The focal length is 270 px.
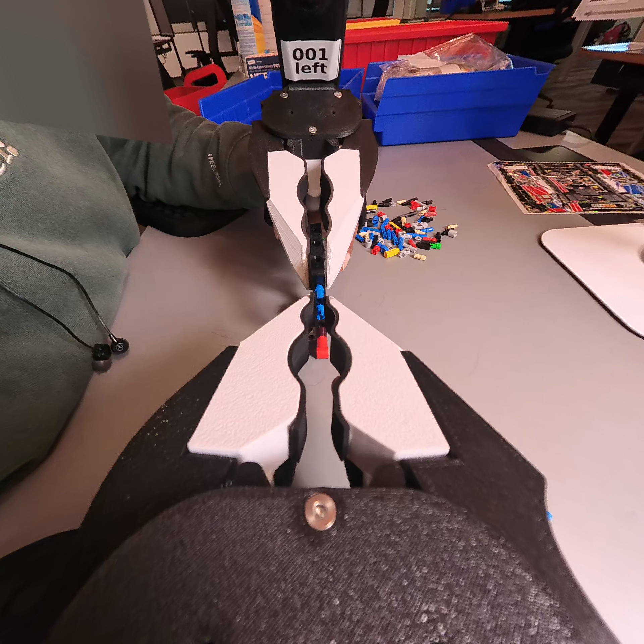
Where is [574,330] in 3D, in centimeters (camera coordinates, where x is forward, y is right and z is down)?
(22.1, 20.7, 0.7)

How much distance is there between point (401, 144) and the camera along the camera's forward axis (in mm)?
536

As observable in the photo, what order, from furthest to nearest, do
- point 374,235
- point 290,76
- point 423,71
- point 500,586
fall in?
point 423,71 > point 374,235 > point 290,76 > point 500,586

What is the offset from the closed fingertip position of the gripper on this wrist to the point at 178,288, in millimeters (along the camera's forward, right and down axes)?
(131, -150, -21)

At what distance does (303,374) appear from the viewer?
20.8 centimetres

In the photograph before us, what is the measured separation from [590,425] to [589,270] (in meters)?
0.171

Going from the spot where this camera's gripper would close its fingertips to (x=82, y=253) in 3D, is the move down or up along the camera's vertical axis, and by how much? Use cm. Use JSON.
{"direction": "up", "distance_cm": 4.4}

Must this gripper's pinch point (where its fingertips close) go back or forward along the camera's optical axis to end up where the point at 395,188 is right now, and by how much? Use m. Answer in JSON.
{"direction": "forward", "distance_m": 0.259}

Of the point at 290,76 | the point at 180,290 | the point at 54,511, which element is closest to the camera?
the point at 54,511

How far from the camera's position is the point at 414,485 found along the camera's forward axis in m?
0.059

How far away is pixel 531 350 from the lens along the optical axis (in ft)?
0.693

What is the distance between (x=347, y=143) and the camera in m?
0.192

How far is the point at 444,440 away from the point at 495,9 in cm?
398.1

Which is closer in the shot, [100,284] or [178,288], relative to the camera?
[100,284]

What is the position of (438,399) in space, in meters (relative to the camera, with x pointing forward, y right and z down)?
(0.076, 0.033, 0.022)

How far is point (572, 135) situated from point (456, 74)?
0.275m

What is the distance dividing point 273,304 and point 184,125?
247mm

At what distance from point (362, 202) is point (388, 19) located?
126.9cm

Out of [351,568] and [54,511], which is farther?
[54,511]

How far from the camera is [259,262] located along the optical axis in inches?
12.09

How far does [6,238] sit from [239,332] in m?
0.161

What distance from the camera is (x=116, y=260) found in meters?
0.279

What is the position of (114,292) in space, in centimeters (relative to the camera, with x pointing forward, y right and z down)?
(26.5, -20.3, -2.9)

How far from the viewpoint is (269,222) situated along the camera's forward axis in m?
0.232

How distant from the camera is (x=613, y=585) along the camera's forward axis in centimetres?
12.5

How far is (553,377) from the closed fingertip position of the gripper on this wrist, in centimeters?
18.1

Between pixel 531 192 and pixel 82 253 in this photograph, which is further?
pixel 531 192
